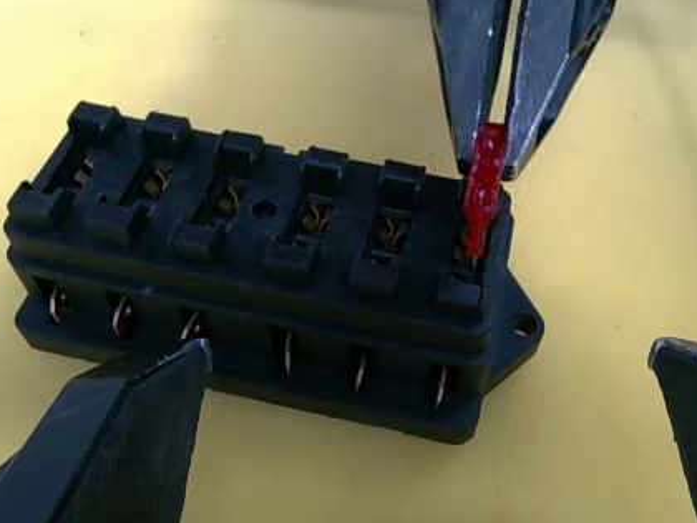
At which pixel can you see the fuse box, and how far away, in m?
[263,271], 0.115 m

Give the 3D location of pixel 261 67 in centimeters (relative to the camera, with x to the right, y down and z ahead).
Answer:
(-2.5, -5.5, 18.9)

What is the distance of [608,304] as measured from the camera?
147 millimetres

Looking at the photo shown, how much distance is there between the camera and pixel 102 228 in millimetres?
117

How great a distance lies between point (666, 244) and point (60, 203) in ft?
0.44

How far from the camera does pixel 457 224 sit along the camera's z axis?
12.3 cm

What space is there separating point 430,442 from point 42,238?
8.1 cm

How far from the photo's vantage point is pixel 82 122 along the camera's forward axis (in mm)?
130

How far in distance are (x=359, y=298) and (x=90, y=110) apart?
6.6 centimetres

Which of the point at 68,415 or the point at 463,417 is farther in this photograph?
the point at 463,417

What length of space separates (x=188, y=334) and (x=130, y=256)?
0.75 inches

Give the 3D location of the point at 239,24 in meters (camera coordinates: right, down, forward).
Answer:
(-0.033, -0.071, 0.201)

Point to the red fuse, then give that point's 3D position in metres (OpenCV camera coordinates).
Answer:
[483,210], at (0.022, -0.009, 0.110)

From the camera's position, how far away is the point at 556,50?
0.11 m

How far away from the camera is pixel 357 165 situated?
133mm

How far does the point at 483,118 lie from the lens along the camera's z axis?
113 millimetres

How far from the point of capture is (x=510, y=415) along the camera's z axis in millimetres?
129

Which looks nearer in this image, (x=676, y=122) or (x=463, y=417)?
(x=463, y=417)

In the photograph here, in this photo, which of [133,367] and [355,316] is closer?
[133,367]
